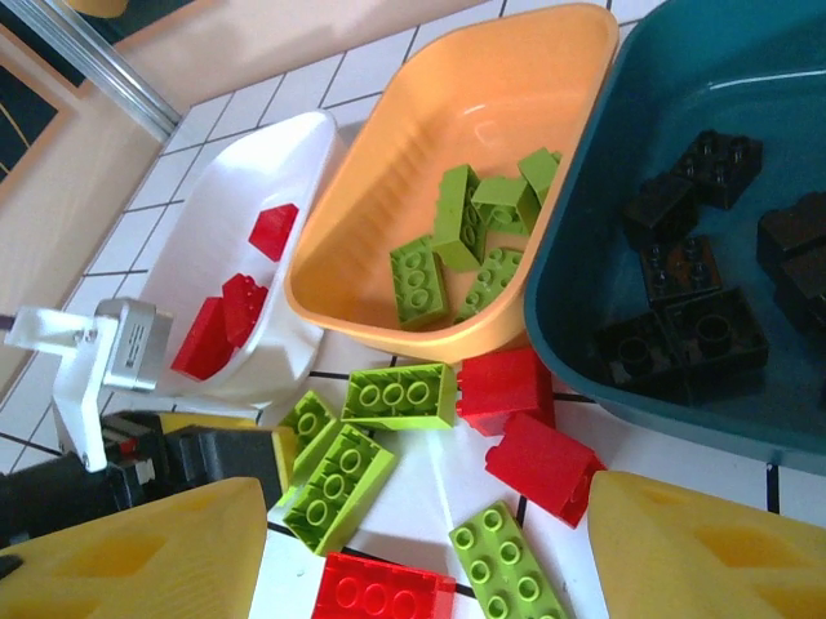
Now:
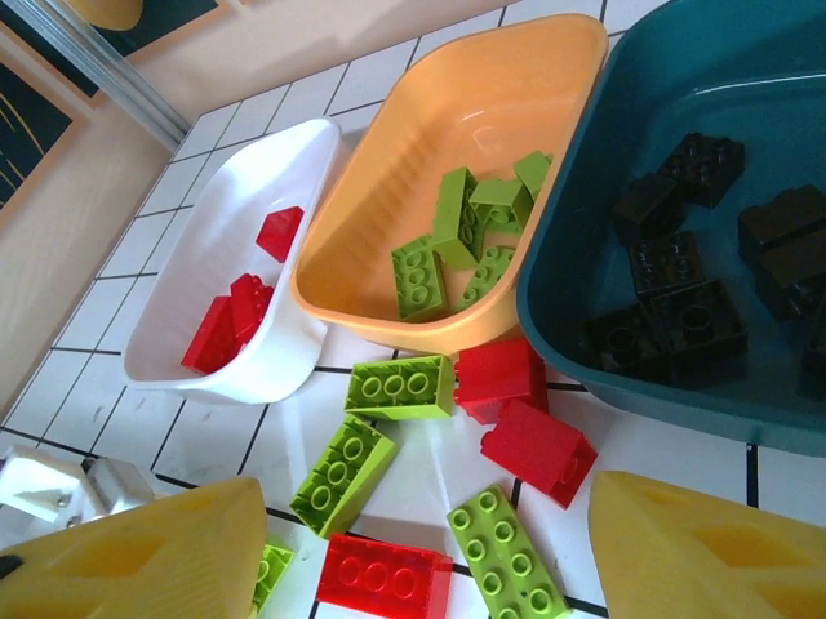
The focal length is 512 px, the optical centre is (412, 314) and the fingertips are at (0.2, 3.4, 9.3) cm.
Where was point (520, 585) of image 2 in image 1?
[527, 610]
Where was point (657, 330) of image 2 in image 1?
[672, 341]
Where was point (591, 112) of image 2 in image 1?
[602, 107]
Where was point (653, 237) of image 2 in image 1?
[666, 241]
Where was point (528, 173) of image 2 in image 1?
[533, 171]
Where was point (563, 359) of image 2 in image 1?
[571, 372]
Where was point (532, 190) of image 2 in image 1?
[537, 189]
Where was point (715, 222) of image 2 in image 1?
[731, 225]
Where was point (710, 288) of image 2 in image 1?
[728, 297]
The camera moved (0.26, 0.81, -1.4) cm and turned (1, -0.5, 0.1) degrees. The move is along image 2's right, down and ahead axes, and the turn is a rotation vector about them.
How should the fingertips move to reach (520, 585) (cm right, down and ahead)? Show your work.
Same point in image 1: (527, 610)
Lens distortion: small
Corrected for the turn = (527, 610) rotated by (-1, 0.5, -0.1) degrees = (533, 622)
Shift in y = 622 - 585 = 37 px
Pixels from centre = 622 - 314 = 308 px
Depth = (focal length * move down - pixels from centre * move ahead) / shift = (512 * 0.81 - 308 * (-1.4)) / 37 = (414.72 - (-431.2)) / 37 = 845.92 / 37 = 22.9 cm
Right of the camera: about 4.9 cm
Down from the camera: about 12.3 cm
Offset = (right, down, depth) - fingertips = (4.9, 12.3, 22.9) - (0.2, 3.4, 9.3) = (4.7, 8.9, 13.6) cm
Between the fingers? no
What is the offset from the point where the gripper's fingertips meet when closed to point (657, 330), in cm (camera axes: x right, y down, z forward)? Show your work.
Same point in image 1: (672, 341)
Lens distortion: small
Corrected for the turn = (672, 341) rotated by (-1, 0.5, -0.1) degrees = (678, 350)
Shift in x = 678 - 657 = 21 px
Pixels from centre = 678 - 412 = 266 px
Depth = (focal length * move right - pixels from centre * move ahead) / shift = (512 * 0.26 - 266 * (-1.4)) / 21 = (133.12 - (-372.4)) / 21 = 505.52 / 21 = 24.1 cm
Right of the camera = (x - centre x) * depth / focal length = (657 - 412) * 24.1 / 512 = 11.5 cm
Down from the camera = (y - centre y) * depth / focal length = (330 - 314) * 24.1 / 512 = 0.8 cm
Offset = (right, down, depth) - fingertips = (11.5, 0.8, 24.1) - (0.2, 3.4, 9.3) = (11.3, -2.6, 14.8) cm
Between the fingers? no
